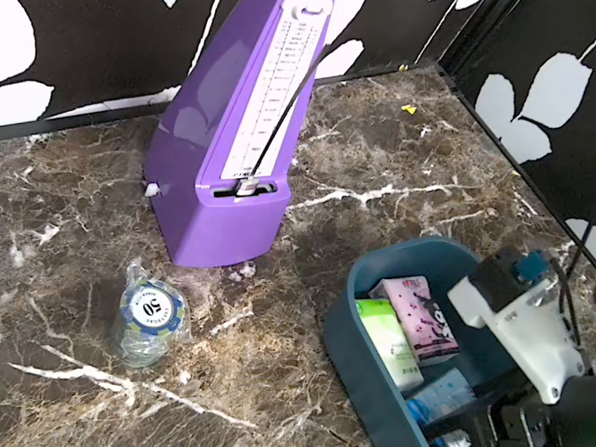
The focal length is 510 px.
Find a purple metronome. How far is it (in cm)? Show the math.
Position in the image: (217, 166)
Edges: (175, 98), (300, 125)
Size in pixels = sqrt((300 - 175)**2 + (125 - 98)**2) = 128 px
Physical size ~ 9.5 cm
Depth = focal length * physical size / size in pixels = 510 * 9.5 / 128 = 37.9 cm
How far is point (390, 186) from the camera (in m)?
0.560
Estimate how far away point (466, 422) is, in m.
0.330
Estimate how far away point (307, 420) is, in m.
0.387
